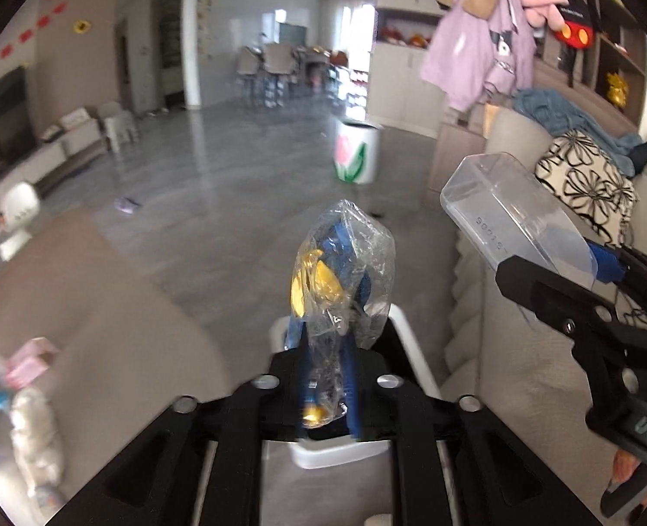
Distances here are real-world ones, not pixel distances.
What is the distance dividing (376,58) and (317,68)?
1.853m

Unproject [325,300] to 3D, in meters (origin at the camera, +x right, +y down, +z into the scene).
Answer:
(0.001, 0.018, 0.125)

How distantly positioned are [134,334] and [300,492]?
47.2cm

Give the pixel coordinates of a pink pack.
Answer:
(28, 364)

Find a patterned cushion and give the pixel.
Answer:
(582, 182)

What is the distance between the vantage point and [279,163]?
4.828 ft

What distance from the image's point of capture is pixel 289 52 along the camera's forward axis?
2.593 meters

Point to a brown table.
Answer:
(84, 307)

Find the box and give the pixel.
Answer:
(513,212)

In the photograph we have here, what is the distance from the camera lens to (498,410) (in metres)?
0.258

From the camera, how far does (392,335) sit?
0.391 m

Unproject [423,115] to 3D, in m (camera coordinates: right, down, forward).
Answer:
(0.899, -1.329, 2.014)

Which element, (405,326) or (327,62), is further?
(327,62)

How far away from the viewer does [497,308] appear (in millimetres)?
399

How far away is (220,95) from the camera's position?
10.126 feet

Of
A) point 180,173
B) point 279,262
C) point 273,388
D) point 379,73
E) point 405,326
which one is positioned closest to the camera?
point 273,388

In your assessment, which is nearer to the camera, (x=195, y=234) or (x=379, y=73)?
(x=195, y=234)

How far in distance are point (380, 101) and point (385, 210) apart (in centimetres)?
159.8

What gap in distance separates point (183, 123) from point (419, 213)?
2.728 m

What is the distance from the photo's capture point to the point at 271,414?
6.7cm

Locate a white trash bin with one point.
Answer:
[344, 452]

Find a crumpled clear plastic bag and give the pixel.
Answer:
(344, 277)

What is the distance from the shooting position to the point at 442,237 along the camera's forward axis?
1.009 meters
